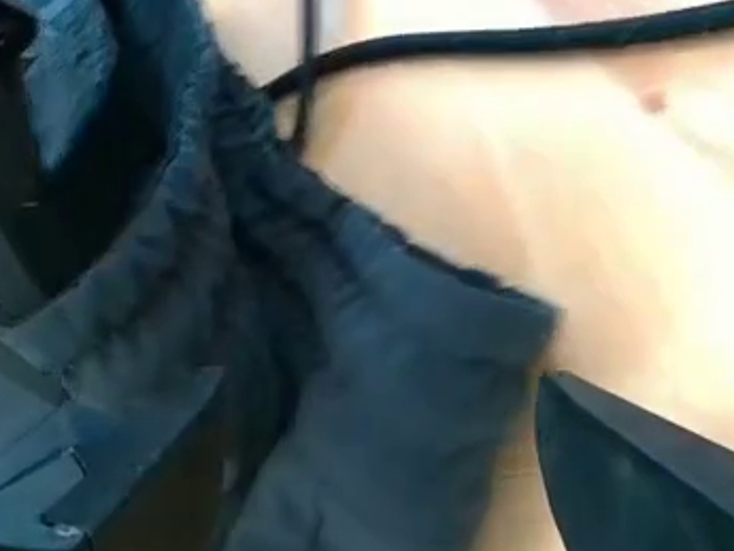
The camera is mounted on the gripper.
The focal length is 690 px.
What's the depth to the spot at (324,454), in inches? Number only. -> 6.0
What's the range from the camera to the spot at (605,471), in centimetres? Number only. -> 8.8
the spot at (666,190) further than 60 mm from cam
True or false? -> True.
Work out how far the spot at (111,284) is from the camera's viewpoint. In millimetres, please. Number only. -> 113
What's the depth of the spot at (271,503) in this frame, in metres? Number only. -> 0.158
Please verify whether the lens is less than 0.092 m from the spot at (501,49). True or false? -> False.
